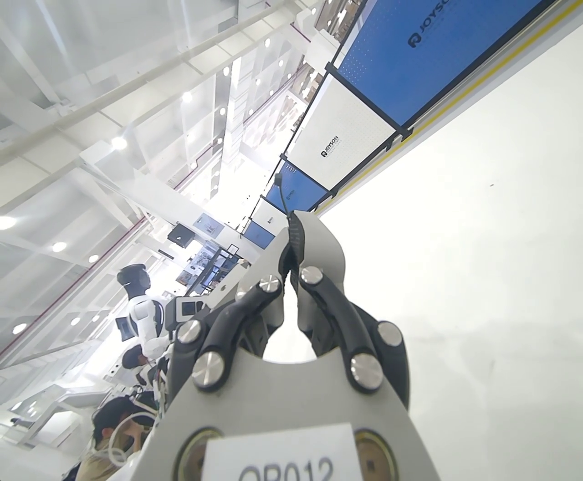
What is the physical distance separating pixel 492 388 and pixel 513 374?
15 mm

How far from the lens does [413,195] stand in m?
0.331

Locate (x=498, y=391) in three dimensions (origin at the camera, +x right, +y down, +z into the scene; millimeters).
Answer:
(124, 99, 125)

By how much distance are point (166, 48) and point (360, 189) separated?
6.689m

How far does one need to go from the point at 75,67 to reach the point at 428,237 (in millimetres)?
6257

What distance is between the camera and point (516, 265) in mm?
158

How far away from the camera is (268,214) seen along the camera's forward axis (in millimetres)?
4086

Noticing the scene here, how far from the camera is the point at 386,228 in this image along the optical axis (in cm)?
34.2

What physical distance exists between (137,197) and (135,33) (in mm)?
3360

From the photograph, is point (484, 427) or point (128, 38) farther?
point (128, 38)

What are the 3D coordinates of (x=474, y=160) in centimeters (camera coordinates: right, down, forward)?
(22.6, -8.6, 26.0)

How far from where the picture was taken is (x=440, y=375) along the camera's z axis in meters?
0.156

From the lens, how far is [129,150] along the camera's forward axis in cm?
483.8

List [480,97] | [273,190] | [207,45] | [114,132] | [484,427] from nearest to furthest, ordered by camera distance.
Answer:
[484,427] < [480,97] < [273,190] < [114,132] < [207,45]

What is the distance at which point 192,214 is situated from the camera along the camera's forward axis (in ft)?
15.083

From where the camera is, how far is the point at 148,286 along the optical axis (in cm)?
149.9

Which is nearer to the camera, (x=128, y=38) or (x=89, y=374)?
(x=128, y=38)
